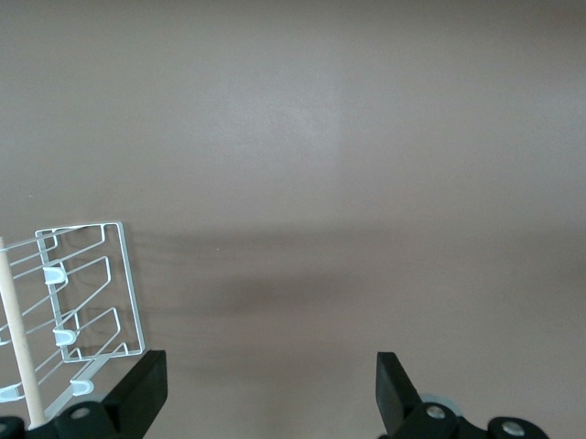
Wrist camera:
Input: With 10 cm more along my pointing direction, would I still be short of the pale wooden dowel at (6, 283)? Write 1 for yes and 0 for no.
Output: 1
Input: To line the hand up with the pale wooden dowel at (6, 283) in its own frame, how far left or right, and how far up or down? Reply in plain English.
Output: The in-plane displacement from the gripper axis to the pale wooden dowel at (6, 283) amounts to 12.8 in left and 1.1 in down.
